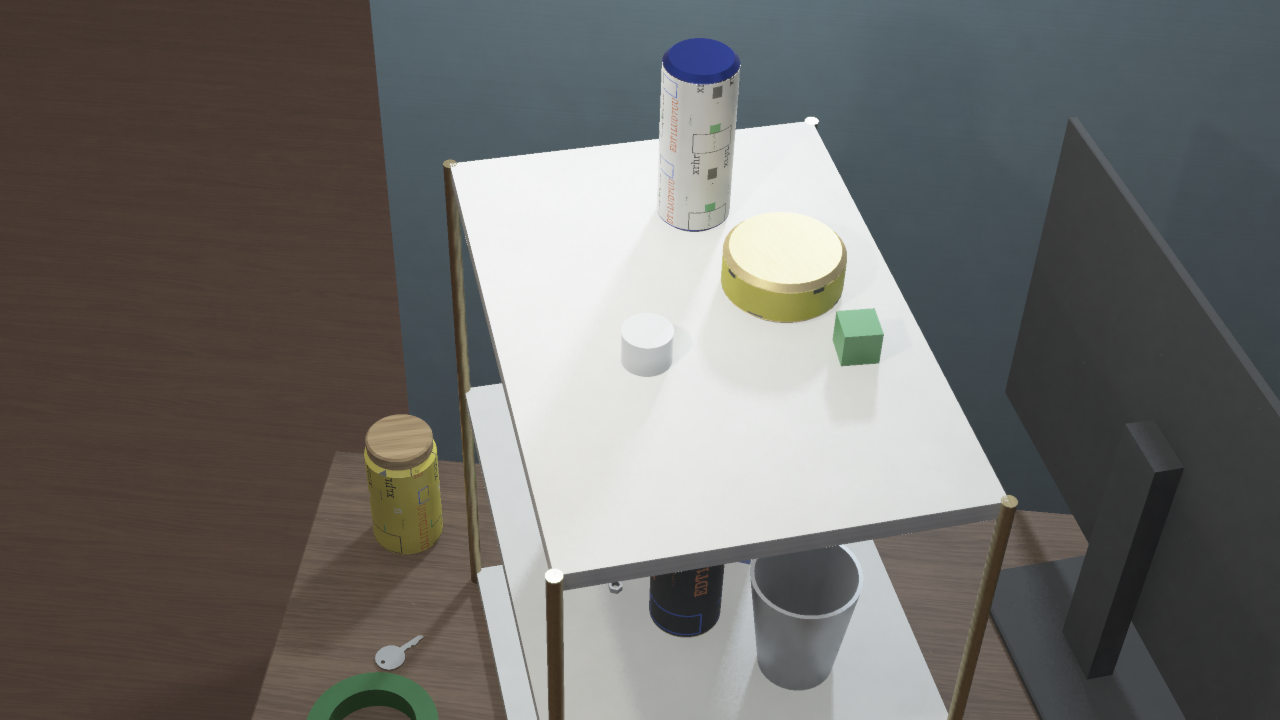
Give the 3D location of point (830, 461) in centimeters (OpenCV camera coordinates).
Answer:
(11.9, 6.3, 108.0)

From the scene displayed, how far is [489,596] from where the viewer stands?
62.72 inches

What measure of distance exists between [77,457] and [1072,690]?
5.553 ft

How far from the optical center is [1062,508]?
219.4cm

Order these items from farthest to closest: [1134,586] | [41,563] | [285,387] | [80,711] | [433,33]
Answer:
1. [285,387]
2. [41,563]
3. [80,711]
4. [433,33]
5. [1134,586]

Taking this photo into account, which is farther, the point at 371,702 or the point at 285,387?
the point at 285,387

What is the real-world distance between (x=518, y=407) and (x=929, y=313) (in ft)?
3.219

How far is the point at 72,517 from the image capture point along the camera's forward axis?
257.8 cm

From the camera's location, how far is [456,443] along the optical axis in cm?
221.9

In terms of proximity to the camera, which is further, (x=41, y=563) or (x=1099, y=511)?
(x=41, y=563)

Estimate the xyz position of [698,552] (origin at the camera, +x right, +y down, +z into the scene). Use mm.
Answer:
(35, 114, 1024)

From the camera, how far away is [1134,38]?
1726 millimetres

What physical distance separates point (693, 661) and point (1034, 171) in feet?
2.690

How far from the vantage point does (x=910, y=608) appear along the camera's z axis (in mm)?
1613

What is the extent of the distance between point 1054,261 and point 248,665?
1.339m

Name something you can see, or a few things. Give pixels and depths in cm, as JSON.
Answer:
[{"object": "block", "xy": [858, 337], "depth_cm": 112.8}, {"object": "cup", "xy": [808, 592], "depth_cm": 125.0}]

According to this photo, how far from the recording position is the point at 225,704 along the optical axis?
7.679 feet

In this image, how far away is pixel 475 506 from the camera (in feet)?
5.090
